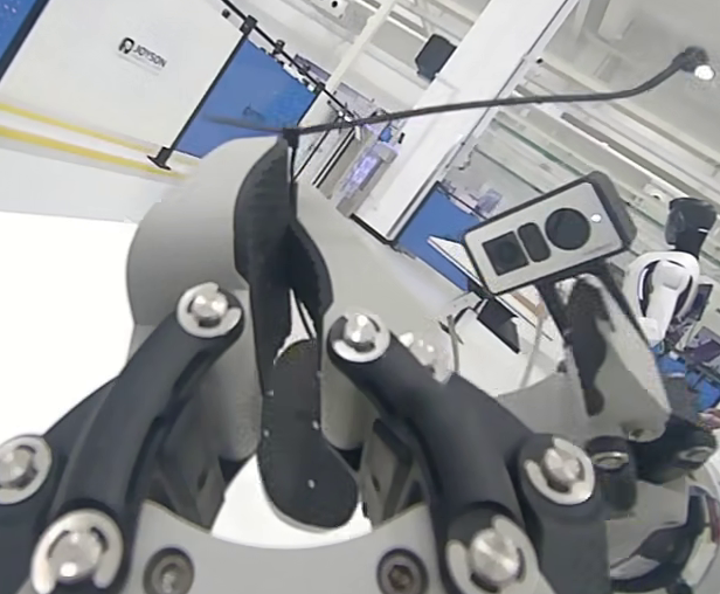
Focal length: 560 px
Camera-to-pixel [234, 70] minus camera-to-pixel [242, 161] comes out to 3.3 m.
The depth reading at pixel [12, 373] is 0.4 m.
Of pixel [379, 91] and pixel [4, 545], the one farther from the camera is pixel [379, 91].
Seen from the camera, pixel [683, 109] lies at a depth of 5.8 m.
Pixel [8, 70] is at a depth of 2.2 m.
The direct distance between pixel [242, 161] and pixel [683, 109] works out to 6.9 m.
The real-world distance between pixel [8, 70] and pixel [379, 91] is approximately 4.5 m.
